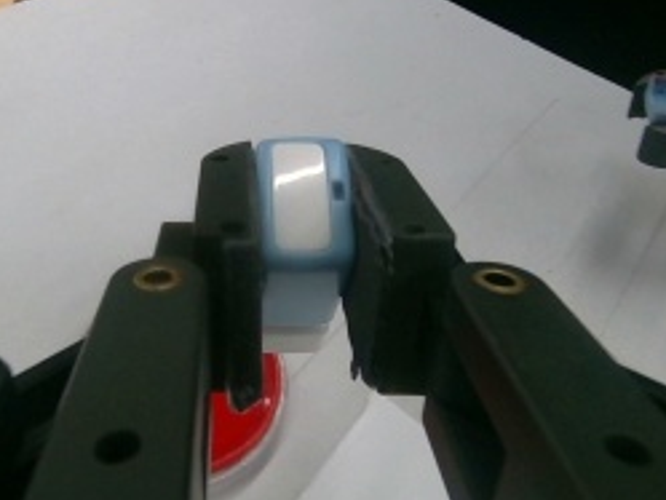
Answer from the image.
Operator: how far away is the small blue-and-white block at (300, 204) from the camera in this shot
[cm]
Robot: 10.1
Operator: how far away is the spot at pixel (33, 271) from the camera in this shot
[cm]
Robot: 23.1
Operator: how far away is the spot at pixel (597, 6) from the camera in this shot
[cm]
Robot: 59.5
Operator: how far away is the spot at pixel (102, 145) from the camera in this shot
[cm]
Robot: 28.7
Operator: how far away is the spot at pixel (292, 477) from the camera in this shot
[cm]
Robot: 20.9
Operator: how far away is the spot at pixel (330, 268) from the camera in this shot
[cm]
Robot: 10.0
